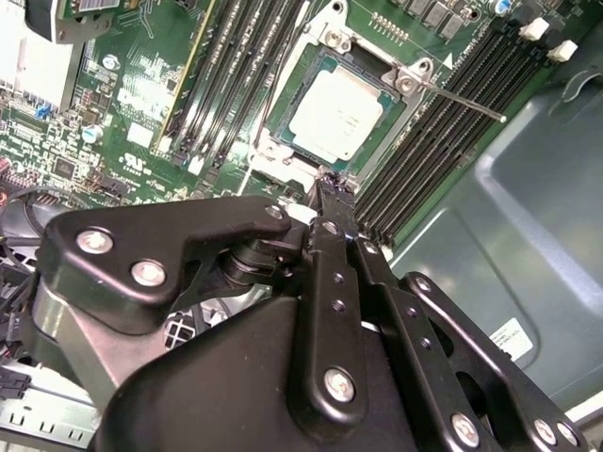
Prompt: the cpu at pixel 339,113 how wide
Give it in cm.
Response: About 4.3 centimetres

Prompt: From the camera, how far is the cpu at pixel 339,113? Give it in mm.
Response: About 208 millimetres

